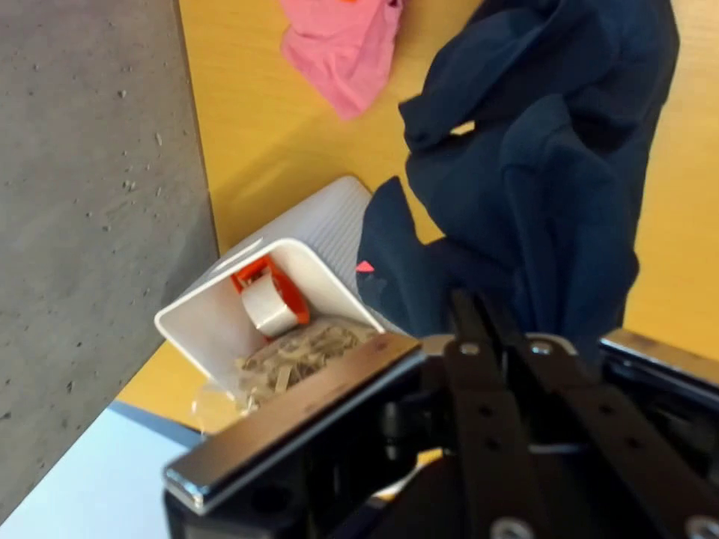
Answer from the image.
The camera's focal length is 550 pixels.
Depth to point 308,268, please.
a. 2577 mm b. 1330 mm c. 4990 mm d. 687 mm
d. 687 mm
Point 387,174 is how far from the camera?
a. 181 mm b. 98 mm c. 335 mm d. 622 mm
d. 622 mm
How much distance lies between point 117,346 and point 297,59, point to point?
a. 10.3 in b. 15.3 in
b. 15.3 in
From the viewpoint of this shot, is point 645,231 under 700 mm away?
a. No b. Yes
b. Yes
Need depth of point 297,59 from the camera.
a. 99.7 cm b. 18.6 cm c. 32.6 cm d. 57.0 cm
d. 57.0 cm
